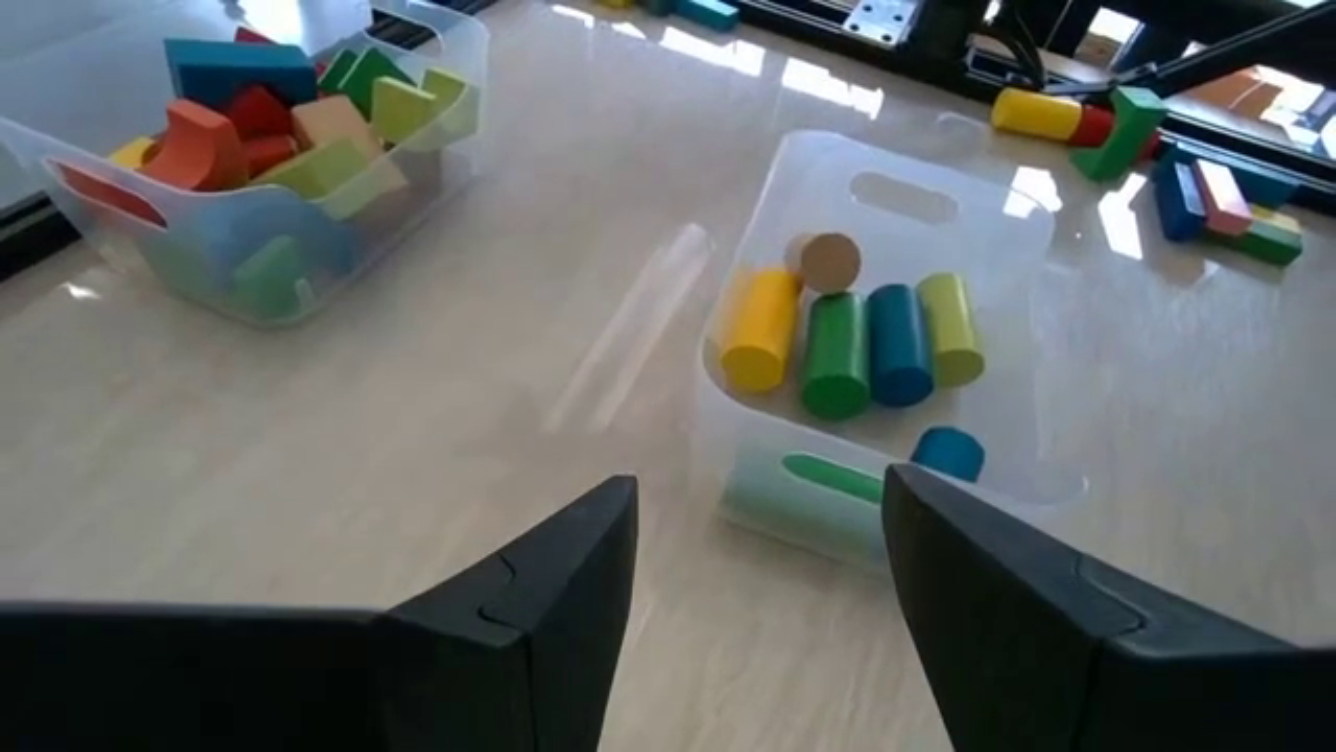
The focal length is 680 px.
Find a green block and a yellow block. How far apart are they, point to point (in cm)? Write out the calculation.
Green block: at (1107, 159), depth ~ 51.9 cm
Yellow block: at (1032, 113), depth ~ 54.3 cm
Offset in the image plane ~ 6.4 cm
Depth offset = 54.3 - 51.9 = 2.4 cm
Distance = sqrt(offset in the image plane**2 + depth offset**2) = sqrt(6.4**2 + 2.4**2) = 6.8 cm
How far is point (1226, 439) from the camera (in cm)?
36.0
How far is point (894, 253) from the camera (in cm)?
36.5
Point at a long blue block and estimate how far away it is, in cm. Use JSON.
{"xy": [1180, 205], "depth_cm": 47.9}
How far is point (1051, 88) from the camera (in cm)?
57.6
